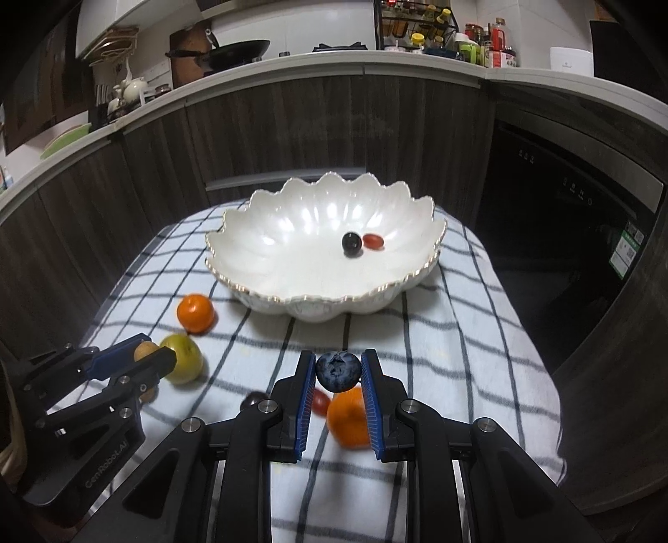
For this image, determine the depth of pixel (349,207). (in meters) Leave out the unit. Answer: 0.387
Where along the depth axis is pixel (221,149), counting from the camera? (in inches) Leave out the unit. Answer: 27.9
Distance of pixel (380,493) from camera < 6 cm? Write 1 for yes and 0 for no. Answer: 0
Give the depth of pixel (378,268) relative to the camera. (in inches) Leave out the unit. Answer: 12.1
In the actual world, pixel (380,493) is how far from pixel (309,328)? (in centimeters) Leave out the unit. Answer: 17.0
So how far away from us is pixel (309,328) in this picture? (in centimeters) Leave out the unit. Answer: 25.9
